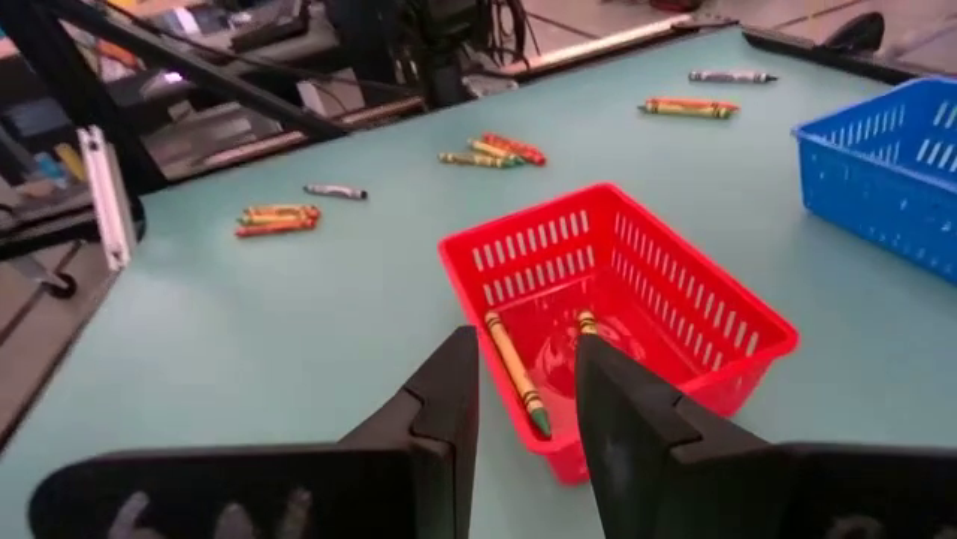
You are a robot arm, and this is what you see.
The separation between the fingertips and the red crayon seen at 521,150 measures 15.4 inches.
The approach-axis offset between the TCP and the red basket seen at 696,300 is 4.7 inches.
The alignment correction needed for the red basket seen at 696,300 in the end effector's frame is 3.6 inches right and 1.5 inches down.
